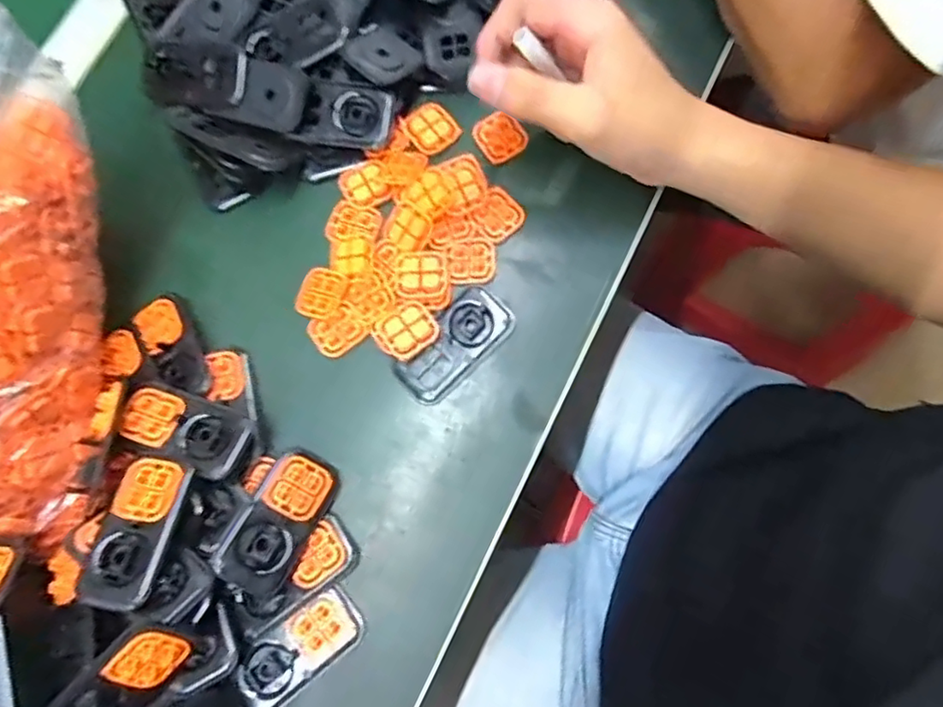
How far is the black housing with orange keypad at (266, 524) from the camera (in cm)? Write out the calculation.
Edge pixels: (312, 455), (237, 588)
True span ≈ 8.5 cm
Span in the image = √((312 − 237)² + (588 − 455)²) = 153 px
Focal length ≈ 600 px
Distance from the camera = focal length × true span / span in the image = 600 × 8.5 / 153 = 33.3 cm
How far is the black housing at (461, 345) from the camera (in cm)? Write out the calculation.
Edge pixels: (497, 298), (406, 388)
True span ≈ 7.8 cm
Span in the image = √((497 − 406)² + (388 − 298)²) = 128 px
Distance from the camera = focal length × true span / span in the image = 600 × 7.8 / 128 = 36.6 cm
